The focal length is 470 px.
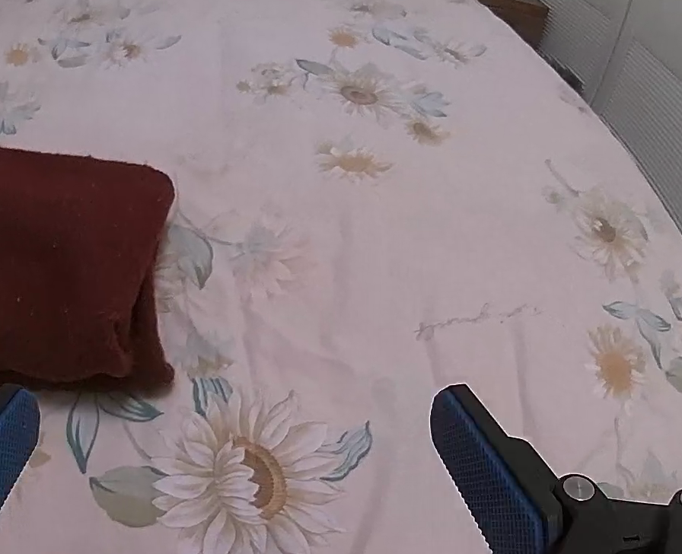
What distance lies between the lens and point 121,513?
0.861ft

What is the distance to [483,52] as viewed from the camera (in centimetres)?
79.8

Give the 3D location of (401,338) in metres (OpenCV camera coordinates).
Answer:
(0.051, 0.050, 0.386)

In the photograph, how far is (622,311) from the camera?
44.8 centimetres

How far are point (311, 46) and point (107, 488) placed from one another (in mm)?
674

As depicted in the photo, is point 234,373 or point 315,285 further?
point 315,285

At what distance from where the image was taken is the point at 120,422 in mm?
301

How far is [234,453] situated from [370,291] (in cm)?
17.9

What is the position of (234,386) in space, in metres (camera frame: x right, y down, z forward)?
(-0.077, 0.083, 0.338)

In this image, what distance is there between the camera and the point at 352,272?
0.418m

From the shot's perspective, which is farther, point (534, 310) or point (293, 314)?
point (534, 310)

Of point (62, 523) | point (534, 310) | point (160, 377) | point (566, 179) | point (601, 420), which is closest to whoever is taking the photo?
point (62, 523)

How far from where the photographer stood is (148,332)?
32.0 cm

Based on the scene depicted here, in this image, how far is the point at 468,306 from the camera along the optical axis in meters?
0.416

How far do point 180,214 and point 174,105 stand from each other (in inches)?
7.72

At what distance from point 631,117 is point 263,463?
61.14 inches

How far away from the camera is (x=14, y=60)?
1.888 feet
